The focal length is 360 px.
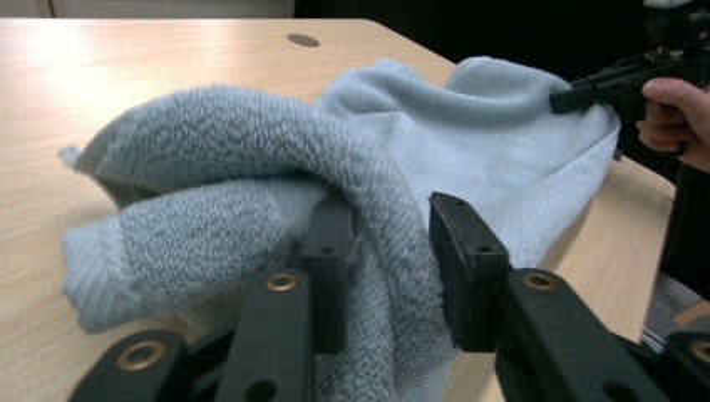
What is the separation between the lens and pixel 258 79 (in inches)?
16.22

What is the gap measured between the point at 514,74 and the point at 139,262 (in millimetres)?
398

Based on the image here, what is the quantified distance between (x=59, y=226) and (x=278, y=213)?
0.188m

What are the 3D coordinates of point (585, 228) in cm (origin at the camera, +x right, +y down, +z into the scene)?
(22.5, 2.7, 35.3)

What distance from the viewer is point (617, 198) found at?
420 mm

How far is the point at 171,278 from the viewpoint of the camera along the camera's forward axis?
0.095 m

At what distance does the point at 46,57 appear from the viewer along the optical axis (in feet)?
1.089

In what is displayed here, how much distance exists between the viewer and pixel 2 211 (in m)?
0.207

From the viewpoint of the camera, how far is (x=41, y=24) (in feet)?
1.226

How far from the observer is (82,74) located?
32.8 cm

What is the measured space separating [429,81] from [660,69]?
0.931 feet

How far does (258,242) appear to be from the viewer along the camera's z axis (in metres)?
0.097

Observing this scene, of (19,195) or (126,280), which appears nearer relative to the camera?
(126,280)

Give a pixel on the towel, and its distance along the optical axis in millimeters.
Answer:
(277, 168), 104 millimeters

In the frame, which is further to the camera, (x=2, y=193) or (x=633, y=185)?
(x=633, y=185)

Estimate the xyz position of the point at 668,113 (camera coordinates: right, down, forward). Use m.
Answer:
(0.310, -0.087, 0.356)

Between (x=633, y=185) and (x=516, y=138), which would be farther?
(x=633, y=185)

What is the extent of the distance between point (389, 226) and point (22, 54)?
1.344 ft
